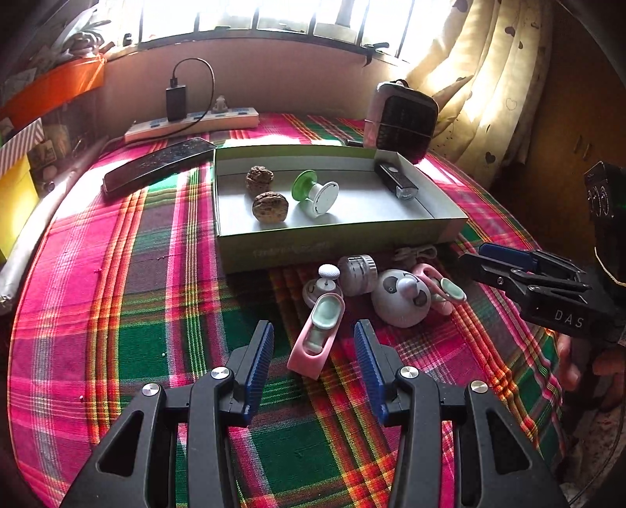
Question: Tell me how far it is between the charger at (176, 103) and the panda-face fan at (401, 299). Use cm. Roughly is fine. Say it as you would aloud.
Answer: forty-six centimetres

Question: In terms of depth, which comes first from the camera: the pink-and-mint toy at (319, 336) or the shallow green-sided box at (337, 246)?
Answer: the pink-and-mint toy

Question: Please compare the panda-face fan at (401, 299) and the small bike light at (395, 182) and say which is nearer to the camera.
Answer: the panda-face fan

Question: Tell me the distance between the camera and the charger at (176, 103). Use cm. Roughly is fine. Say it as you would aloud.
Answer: thirty centimetres

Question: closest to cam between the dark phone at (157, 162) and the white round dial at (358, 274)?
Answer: the white round dial

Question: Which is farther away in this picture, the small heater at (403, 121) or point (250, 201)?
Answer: the small heater at (403, 121)

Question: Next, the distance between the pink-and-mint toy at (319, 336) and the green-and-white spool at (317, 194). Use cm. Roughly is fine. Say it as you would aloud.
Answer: thirteen centimetres

